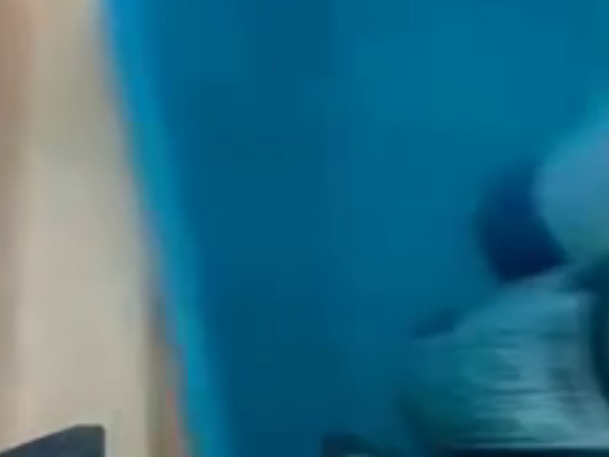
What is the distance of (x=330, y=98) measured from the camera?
0.213m

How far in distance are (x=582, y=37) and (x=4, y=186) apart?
0.141 m

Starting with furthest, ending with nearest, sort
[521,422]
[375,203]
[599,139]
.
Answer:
[375,203]
[599,139]
[521,422]

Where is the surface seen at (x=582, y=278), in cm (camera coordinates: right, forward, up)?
(4.2, 14.7, -0.8)

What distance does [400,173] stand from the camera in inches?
8.38

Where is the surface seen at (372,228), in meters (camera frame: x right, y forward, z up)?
(0.014, 0.208, 0.000)

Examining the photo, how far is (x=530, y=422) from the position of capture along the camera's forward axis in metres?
0.152

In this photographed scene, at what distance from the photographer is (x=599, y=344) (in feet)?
0.437

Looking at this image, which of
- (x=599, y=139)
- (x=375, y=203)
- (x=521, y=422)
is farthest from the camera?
(x=375, y=203)

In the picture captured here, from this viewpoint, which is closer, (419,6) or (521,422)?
(521,422)

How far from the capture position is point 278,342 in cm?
19.5

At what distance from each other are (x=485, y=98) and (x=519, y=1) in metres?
0.027

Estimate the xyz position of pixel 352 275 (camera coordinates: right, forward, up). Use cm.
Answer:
(1.0, 20.4, -1.1)

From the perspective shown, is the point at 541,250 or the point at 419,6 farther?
the point at 419,6

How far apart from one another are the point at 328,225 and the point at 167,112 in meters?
0.044

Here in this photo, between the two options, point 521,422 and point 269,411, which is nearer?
point 521,422

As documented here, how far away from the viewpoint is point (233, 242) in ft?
0.651

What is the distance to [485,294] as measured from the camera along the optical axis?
21.0 cm

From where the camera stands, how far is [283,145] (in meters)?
0.207

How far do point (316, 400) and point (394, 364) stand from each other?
0.019 meters

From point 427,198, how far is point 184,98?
0.060 meters

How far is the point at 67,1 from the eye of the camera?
202 millimetres
